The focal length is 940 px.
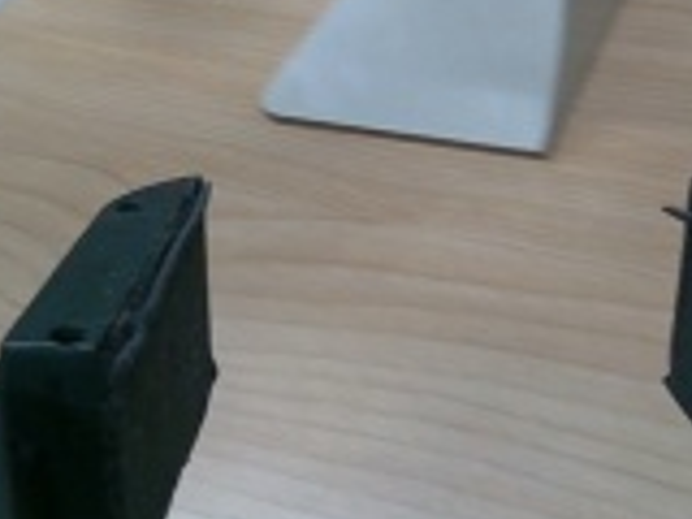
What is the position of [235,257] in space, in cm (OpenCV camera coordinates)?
(-2.5, -0.1, 21.9)

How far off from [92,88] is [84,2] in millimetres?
55

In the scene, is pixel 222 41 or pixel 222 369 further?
pixel 222 41

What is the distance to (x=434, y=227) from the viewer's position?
0.682 feet

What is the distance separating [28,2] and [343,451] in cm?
23.1

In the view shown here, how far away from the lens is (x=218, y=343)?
0.668 ft

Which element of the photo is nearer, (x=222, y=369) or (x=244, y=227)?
(x=222, y=369)

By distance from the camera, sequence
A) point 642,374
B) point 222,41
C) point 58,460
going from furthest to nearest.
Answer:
point 222,41, point 642,374, point 58,460

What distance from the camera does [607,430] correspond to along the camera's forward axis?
167 millimetres

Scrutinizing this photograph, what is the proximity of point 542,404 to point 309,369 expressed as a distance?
48mm

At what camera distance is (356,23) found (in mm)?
264

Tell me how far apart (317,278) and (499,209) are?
0.043m

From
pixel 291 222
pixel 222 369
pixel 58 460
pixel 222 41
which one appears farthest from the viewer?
pixel 222 41

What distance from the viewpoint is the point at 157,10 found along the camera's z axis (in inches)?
11.98

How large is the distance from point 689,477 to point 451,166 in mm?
90

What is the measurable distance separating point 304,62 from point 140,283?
0.188 meters

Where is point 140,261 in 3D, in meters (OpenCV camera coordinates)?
(-0.018, 0.000, 0.082)

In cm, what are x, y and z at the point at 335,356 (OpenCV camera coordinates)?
(-0.2, 1.9, 19.3)

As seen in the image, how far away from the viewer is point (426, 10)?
0.259 m

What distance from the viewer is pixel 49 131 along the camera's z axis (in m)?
0.276

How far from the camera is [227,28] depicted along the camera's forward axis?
286 mm

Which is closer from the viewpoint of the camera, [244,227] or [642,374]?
[642,374]

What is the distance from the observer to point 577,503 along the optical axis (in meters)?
0.160
